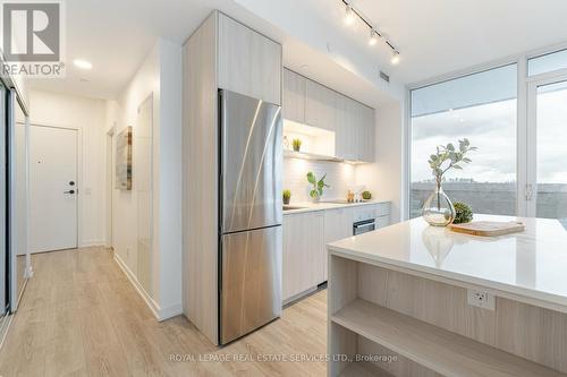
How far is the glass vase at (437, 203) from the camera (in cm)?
157.4
